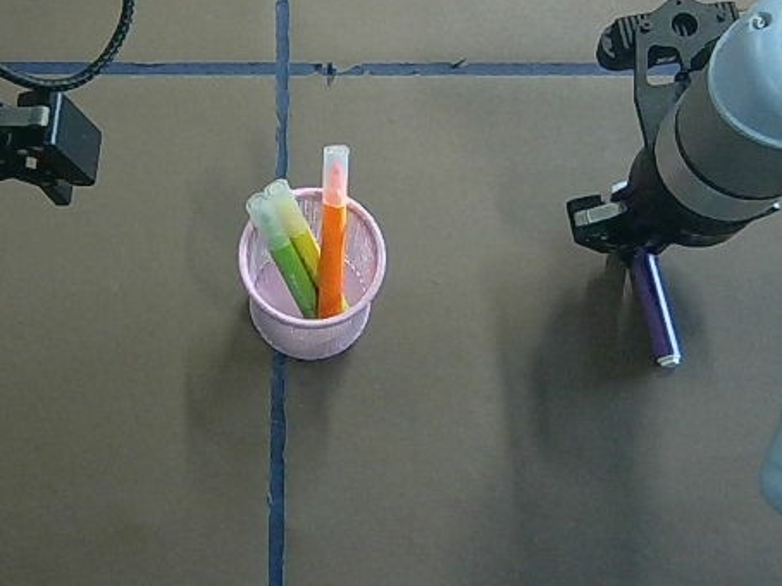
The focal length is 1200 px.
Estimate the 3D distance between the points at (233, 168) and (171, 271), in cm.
8.8
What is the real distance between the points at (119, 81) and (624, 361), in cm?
41.3
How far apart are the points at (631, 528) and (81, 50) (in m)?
0.513
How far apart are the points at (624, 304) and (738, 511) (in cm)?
15.3
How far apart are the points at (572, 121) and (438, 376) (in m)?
0.220
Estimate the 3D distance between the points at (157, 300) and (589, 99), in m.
0.350
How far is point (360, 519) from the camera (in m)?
0.784
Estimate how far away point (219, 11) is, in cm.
91.4
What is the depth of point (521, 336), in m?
0.825
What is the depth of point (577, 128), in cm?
88.5
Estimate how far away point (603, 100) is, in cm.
88.9
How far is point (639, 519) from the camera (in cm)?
78.7
